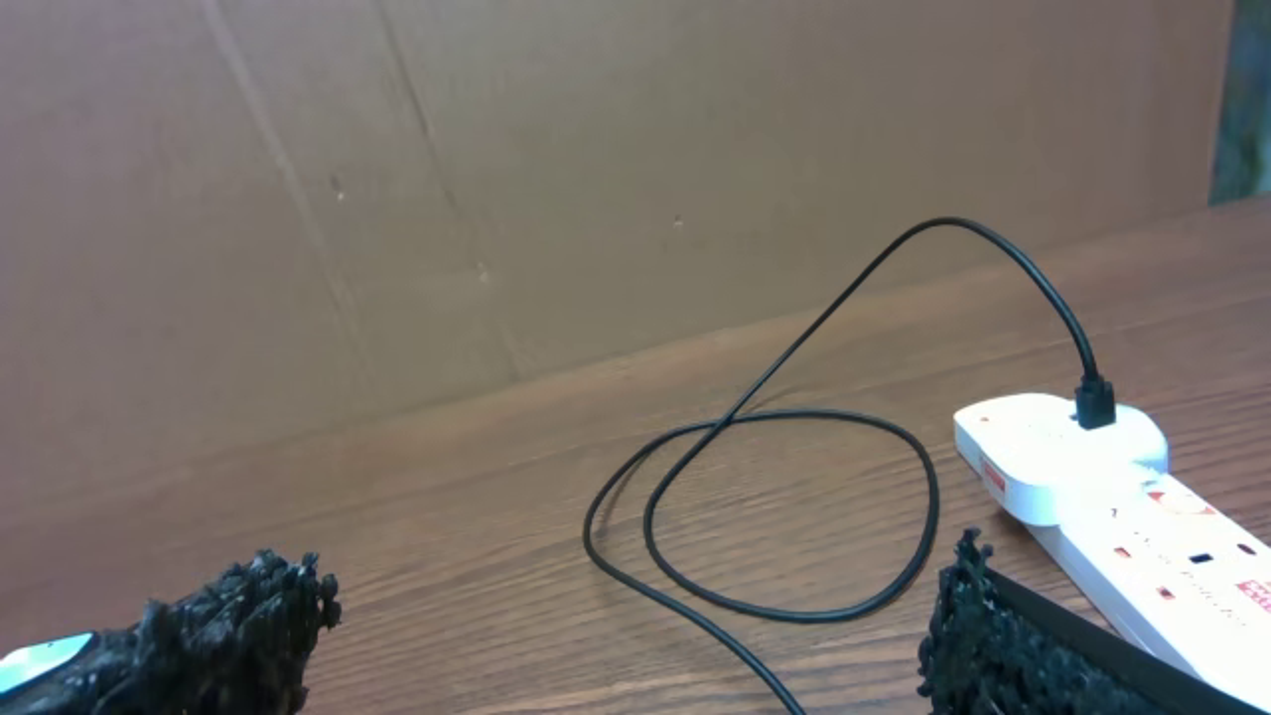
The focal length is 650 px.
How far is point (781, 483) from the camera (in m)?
0.40
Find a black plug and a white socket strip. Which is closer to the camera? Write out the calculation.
Black plug: pixel (1097, 398), depth ≈ 31.3 cm
White socket strip: pixel (1166, 565), depth ≈ 25.1 cm
Depths: 25.1 < 31.3
Answer: white socket strip
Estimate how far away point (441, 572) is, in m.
0.41
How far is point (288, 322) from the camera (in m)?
0.64
